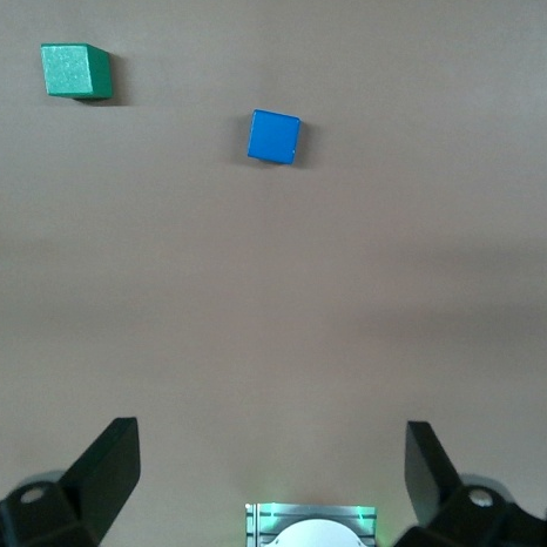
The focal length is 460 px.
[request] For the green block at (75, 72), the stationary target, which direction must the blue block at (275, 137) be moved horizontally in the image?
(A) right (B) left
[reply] (B) left
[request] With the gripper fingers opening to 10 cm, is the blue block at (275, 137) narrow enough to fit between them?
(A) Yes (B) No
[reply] (A) Yes
